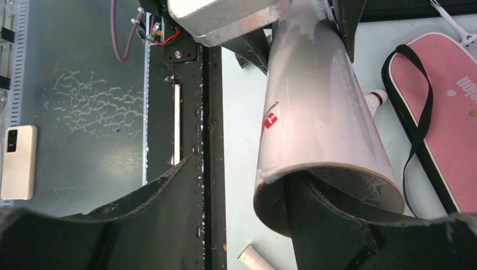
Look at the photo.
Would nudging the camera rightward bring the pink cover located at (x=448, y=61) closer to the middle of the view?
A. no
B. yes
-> B
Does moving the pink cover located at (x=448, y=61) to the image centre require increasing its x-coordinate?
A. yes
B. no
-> B
